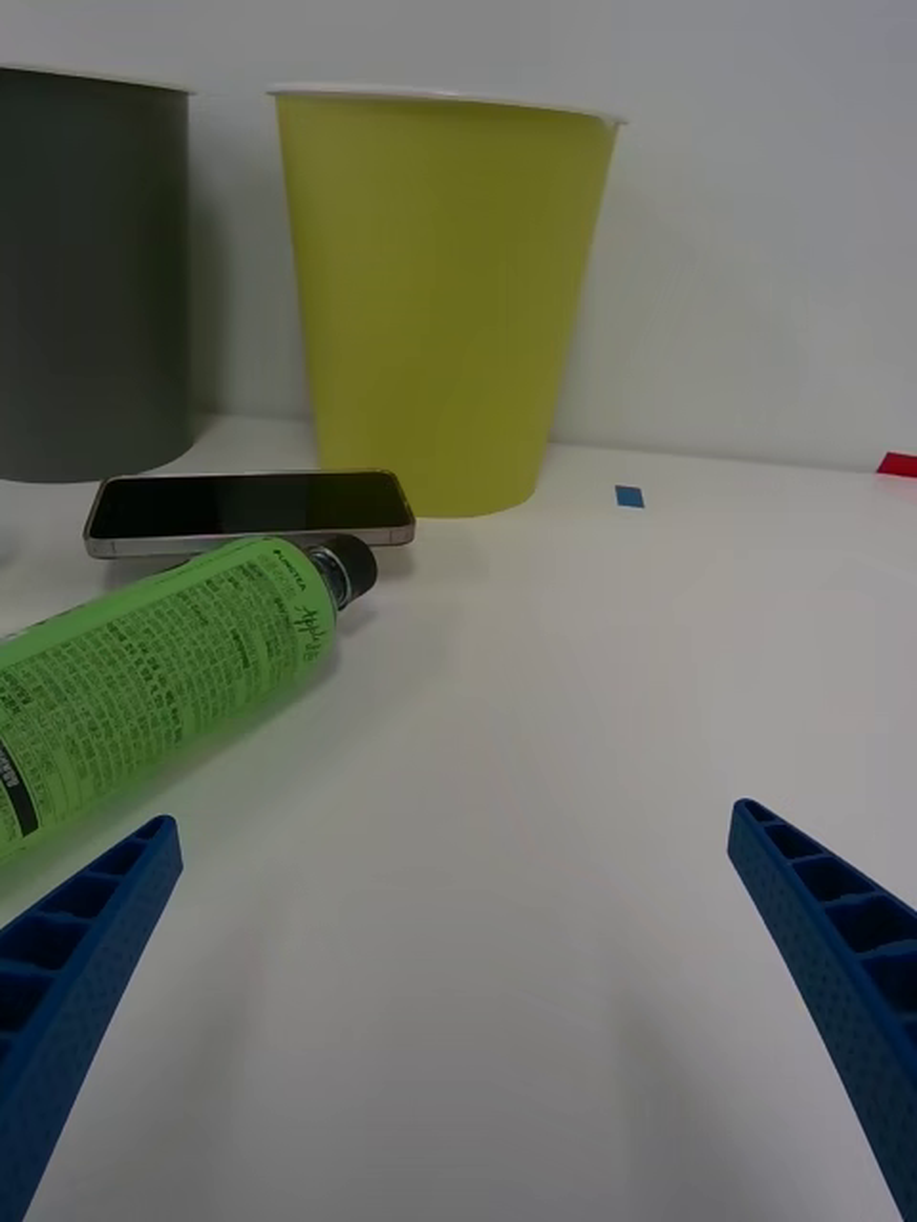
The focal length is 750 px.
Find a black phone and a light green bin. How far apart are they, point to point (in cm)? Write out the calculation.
Black phone: pixel (249, 508), depth ≈ 39.2 cm
Light green bin: pixel (442, 289), depth ≈ 40.7 cm
Offset across the image ≈ 15.8 cm
Depth offset = 40.7 - 39.2 = 1.5 cm
Total distance = sqrt(offset across the image^2 + depth offset^2) = sqrt(15.8^2 + 1.5^2) = 15.9 cm
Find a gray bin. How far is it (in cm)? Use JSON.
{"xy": [88, 268], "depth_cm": 43.6}
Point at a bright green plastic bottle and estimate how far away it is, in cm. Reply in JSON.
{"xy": [155, 669], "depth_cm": 24.8}
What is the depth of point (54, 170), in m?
0.40
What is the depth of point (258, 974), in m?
0.21
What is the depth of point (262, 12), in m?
0.49
